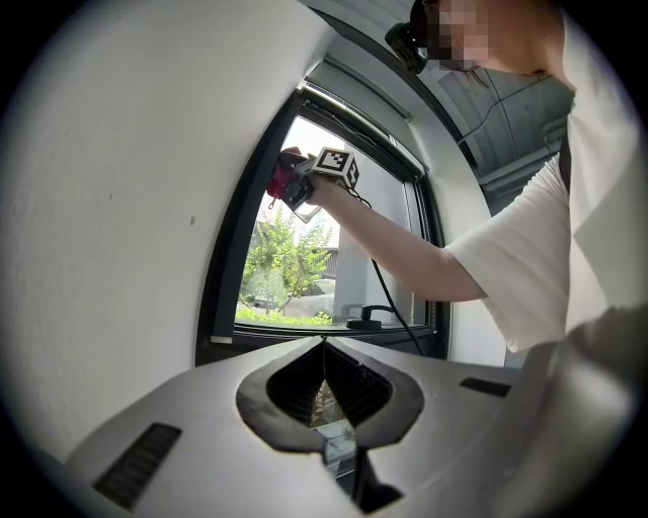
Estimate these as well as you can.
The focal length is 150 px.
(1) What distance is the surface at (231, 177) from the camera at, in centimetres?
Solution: 18 cm or so.
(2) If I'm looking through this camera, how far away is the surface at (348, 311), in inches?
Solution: It's roughly 18 in from the lens.
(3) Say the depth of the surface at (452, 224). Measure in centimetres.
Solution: I'd estimate 56 cm.
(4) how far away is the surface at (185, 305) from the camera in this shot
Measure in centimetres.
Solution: About 13 cm from the camera.
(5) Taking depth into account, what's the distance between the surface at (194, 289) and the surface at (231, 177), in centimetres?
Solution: Straight line: 16 cm.
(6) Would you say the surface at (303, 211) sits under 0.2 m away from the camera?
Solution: no
